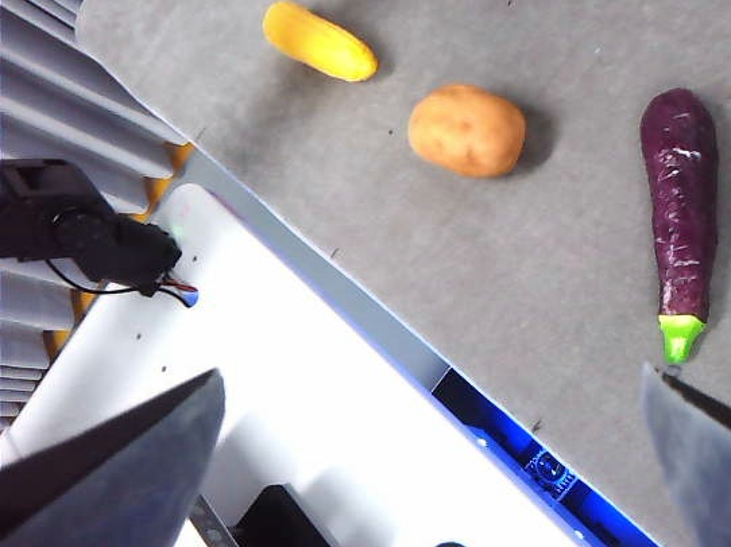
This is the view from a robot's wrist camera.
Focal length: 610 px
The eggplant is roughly 3.6 cm across.
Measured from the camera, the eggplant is 36.1 cm away.
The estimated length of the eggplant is 15.3 cm.
